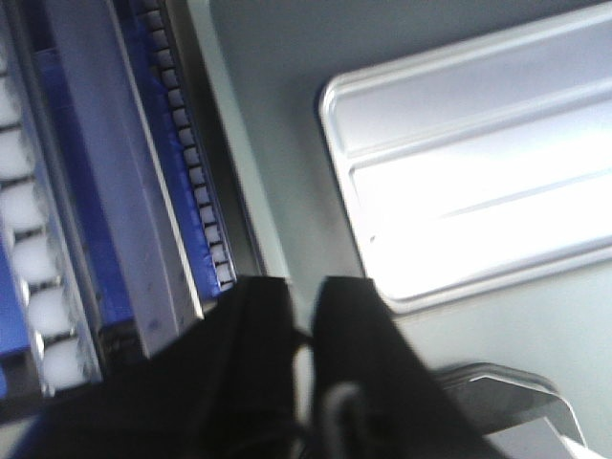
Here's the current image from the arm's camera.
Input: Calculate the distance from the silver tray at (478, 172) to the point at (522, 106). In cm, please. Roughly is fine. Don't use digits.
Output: five centimetres
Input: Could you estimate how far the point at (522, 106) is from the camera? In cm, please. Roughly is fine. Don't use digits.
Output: twenty-eight centimetres
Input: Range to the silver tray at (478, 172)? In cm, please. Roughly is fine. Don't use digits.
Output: twenty-eight centimetres
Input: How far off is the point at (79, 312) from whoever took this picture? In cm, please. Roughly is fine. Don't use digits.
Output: twenty-nine centimetres
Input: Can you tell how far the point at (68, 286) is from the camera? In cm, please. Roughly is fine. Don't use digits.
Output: twenty-nine centimetres
